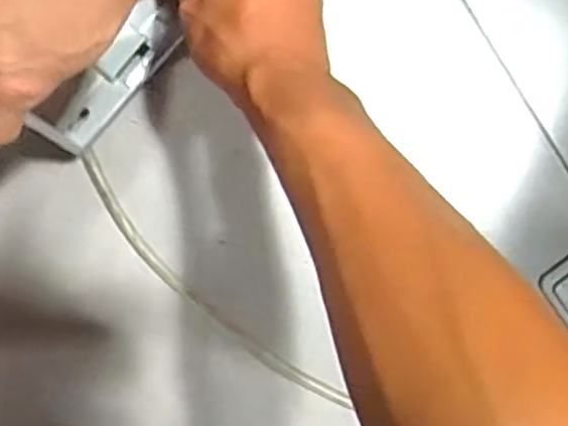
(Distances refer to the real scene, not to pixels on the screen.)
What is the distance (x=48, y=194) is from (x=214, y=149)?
103mm

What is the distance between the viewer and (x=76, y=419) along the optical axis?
0.43 m

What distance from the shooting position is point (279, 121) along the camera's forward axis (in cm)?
27.2

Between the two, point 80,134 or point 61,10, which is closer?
point 61,10

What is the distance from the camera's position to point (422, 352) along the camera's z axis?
18.1 centimetres

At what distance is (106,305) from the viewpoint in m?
0.44

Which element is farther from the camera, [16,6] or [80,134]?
[80,134]

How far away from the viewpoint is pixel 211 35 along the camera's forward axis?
1.014 feet

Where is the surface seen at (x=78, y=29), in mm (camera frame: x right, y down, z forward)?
(-69, -61, 244)

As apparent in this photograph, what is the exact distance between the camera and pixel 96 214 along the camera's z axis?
1.430 ft

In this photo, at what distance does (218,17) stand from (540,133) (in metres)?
0.24

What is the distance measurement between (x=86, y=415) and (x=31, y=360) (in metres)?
0.05

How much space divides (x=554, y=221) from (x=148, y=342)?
272 mm

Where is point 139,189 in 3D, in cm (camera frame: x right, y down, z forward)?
(-8.8, -1.4, 44.0)

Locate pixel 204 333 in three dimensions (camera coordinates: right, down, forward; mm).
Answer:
(-49, 75, 436)

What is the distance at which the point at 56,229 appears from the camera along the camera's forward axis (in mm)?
436

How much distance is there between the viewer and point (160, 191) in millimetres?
439

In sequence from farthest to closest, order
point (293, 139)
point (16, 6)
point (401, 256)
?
point (293, 139) → point (16, 6) → point (401, 256)

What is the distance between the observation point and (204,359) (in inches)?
17.20

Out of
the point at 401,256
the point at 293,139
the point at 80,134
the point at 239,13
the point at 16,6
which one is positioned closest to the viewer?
the point at 401,256

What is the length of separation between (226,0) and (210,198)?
153 millimetres

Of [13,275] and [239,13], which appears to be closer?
[239,13]

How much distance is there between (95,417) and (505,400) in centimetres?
33.2
